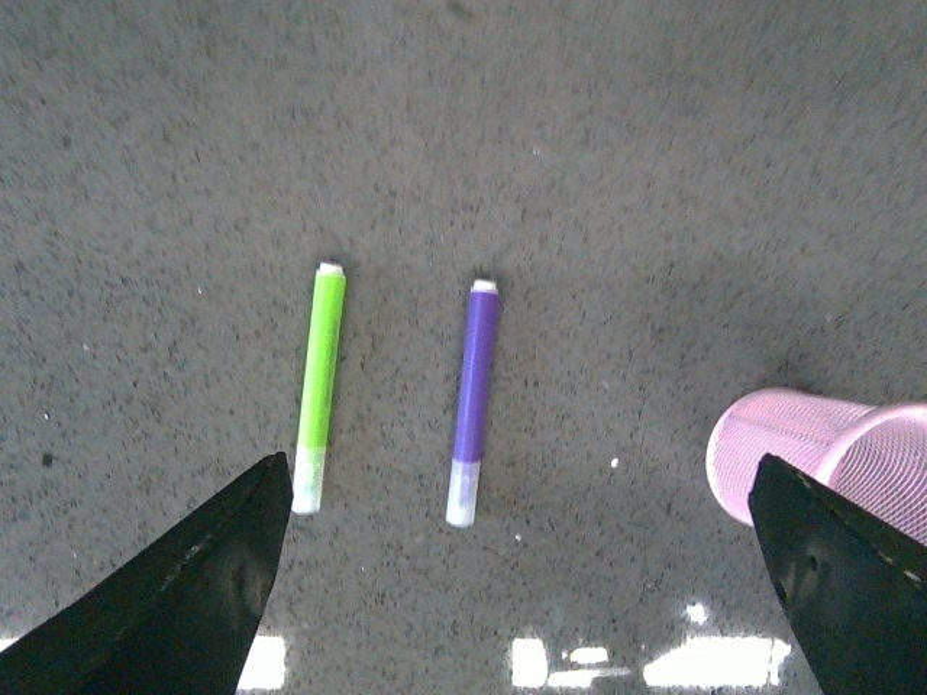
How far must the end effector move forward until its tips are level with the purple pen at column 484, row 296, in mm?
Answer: The remaining forward travel before the fingers are even with the purple pen at column 484, row 296 is 202 millimetres.
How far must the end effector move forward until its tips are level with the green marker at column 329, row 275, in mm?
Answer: The remaining forward travel before the fingers are even with the green marker at column 329, row 275 is 201 millimetres.
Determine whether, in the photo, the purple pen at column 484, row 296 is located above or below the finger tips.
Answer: The purple pen at column 484, row 296 appears above the finger tips in the photo.
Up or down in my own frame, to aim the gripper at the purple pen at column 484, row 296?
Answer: For pointing at the purple pen at column 484, row 296, the required vertical shift in gripper coordinates is down.
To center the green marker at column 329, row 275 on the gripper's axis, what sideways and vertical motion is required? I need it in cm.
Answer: Aligning the claw with the green marker at column 329, row 275 in gripper coordinates takes 7.7 centimetres to the left and 4.4 centimetres down.
